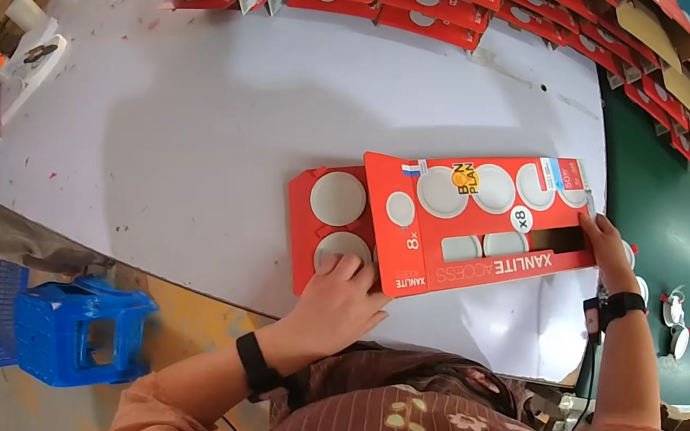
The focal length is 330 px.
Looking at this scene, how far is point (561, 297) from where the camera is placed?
18.25 inches

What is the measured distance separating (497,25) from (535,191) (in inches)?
17.14

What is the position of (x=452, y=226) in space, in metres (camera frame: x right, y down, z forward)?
(0.144, 0.013, 0.426)

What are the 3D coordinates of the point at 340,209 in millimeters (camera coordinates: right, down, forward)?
(-6, -8, 432)

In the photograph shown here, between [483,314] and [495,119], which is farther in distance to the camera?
[495,119]

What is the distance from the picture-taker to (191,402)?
269 mm

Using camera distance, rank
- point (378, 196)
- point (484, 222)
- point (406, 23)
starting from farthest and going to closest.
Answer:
point (406, 23), point (484, 222), point (378, 196)

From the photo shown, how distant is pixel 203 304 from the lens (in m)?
1.173

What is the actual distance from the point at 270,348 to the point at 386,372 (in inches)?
5.62

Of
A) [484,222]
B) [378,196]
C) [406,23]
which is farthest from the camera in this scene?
[406,23]

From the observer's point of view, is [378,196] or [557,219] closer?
[378,196]

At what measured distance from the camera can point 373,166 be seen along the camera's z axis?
0.401 metres

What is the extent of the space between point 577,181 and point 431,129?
26.4 cm

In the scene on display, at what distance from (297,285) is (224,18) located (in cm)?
59.1

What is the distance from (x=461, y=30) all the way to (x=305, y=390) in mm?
649

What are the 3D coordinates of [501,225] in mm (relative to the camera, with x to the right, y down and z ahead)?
(222, 9, 431)

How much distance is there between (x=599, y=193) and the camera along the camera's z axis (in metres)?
0.511

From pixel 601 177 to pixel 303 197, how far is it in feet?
1.917

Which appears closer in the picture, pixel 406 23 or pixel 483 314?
pixel 483 314

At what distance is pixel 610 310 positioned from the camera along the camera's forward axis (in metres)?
0.340

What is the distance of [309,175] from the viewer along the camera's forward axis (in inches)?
17.57

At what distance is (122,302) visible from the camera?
3.186ft

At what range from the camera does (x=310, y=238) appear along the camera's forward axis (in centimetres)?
43.2
